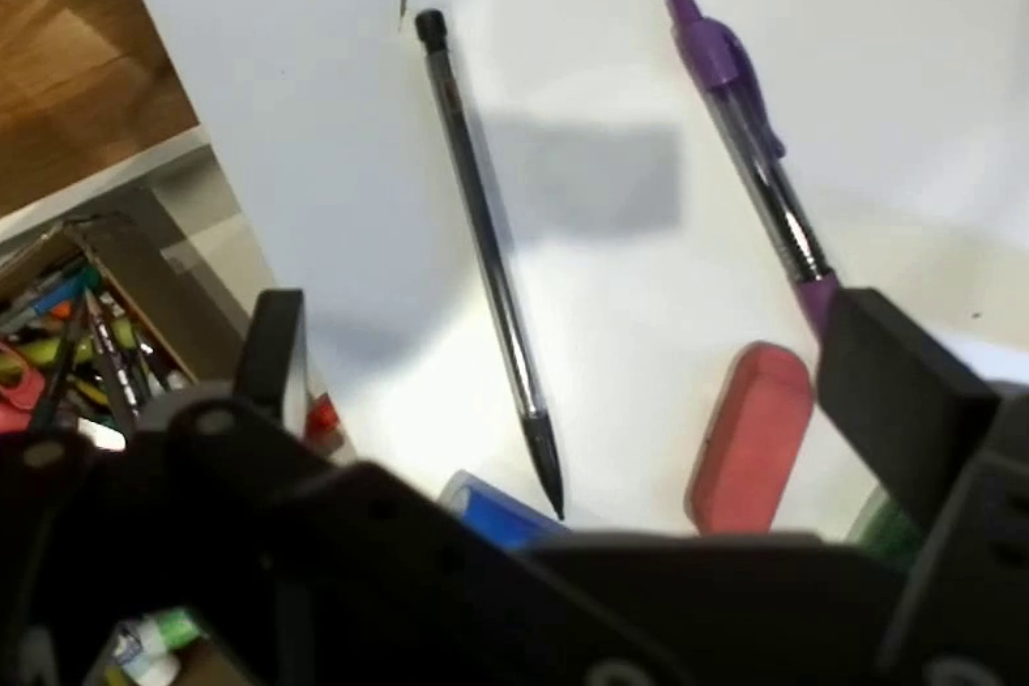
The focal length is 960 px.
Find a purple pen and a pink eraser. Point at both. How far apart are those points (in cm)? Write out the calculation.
Purple pen: pixel (712, 50), depth ≈ 25.9 cm
Pink eraser: pixel (752, 439), depth ≈ 27.2 cm
Difference across the image ≈ 10.9 cm
Depth difference = 27.2 - 25.9 = 1.3 cm
Total distance = √(difference across the image² + depth difference²) = √(10.9² + 1.3²) = 11.0 cm
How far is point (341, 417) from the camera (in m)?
0.273
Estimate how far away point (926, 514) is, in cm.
12.9
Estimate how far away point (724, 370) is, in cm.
27.7
